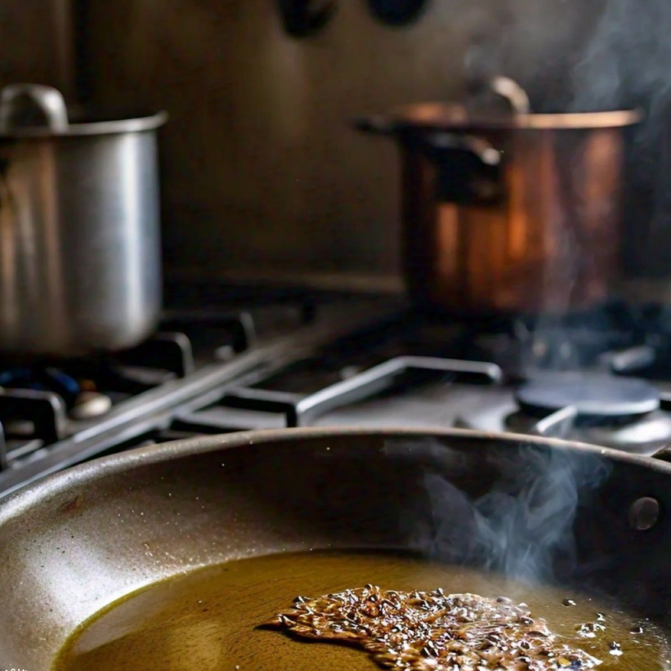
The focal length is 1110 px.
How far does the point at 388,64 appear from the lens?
1475 millimetres

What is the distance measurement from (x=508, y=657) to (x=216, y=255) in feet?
3.68

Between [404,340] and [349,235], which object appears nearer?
[404,340]

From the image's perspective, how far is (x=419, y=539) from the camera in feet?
2.44

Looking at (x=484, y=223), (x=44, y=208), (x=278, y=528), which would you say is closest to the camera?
(x=278, y=528)

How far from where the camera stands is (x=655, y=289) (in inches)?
54.8

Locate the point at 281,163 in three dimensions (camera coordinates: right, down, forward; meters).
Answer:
(-0.07, -0.24, 1.55)

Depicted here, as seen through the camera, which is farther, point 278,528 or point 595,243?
point 595,243

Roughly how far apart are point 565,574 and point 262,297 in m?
0.83

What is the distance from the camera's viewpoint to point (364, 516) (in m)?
0.76

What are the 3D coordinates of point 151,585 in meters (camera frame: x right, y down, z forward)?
(-0.11, 0.15, 0.69)

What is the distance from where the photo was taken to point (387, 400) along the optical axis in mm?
1047

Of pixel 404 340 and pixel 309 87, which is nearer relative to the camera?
pixel 404 340

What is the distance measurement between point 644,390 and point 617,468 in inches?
13.1

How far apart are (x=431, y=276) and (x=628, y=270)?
33 centimetres

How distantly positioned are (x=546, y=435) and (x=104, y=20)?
994 mm

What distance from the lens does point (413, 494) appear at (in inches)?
29.9

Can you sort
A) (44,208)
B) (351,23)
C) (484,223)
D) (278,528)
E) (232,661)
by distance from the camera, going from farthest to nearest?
1. (351,23)
2. (484,223)
3. (44,208)
4. (278,528)
5. (232,661)

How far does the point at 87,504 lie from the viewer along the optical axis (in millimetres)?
675

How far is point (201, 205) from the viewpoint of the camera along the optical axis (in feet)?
5.27

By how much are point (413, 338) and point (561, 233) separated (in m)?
0.22

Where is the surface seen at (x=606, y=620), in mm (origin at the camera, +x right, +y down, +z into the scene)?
(154, 162, 625)

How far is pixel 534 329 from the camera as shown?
1246mm
